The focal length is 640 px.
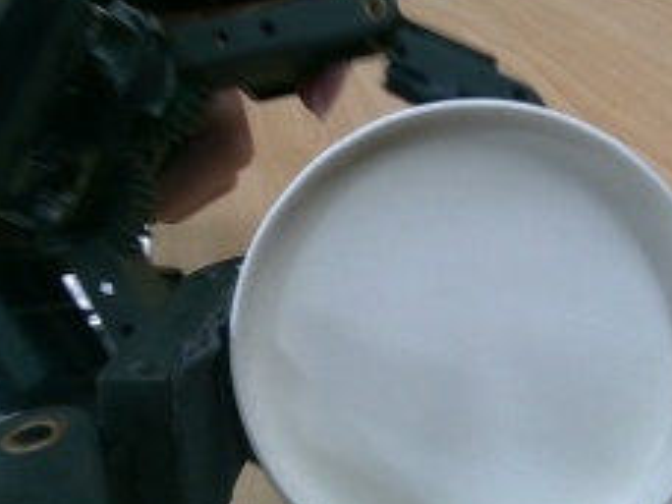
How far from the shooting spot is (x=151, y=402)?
69 millimetres

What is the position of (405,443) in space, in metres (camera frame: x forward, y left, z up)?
(0.078, -0.009, -0.024)

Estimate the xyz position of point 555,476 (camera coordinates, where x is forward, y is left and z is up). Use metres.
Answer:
(0.075, -0.027, -0.027)

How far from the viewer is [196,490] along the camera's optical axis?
7.2cm

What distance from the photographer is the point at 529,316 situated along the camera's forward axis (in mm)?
77

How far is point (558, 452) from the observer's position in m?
0.075

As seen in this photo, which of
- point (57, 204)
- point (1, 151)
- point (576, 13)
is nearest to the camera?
point (1, 151)

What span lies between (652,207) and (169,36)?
105 millimetres

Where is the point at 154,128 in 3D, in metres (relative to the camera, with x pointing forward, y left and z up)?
(0.142, 0.038, 0.026)

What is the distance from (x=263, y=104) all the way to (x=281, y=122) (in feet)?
0.107

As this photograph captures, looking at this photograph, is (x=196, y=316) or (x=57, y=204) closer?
(x=196, y=316)

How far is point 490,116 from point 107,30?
3.56 inches

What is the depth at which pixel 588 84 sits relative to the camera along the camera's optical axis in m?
0.327

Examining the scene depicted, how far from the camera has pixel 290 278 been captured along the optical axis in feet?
0.265

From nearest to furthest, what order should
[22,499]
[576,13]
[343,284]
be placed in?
[22,499] < [343,284] < [576,13]

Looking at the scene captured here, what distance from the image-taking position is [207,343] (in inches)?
3.12

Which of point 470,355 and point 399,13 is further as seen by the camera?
point 399,13

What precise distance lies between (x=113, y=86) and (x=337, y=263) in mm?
78

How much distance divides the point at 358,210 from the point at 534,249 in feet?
0.073

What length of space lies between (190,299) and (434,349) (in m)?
0.034

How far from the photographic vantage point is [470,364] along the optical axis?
77mm

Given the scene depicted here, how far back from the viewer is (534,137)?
0.076 metres

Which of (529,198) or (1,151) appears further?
(1,151)
